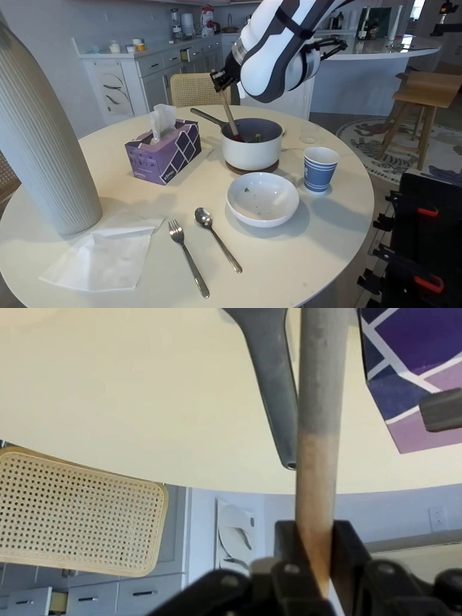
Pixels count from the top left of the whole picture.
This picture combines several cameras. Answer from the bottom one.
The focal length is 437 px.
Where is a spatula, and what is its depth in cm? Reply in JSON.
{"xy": [319, 472], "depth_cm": 14.7}
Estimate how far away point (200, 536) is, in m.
2.108
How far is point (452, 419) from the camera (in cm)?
31.9
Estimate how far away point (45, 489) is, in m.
1.067
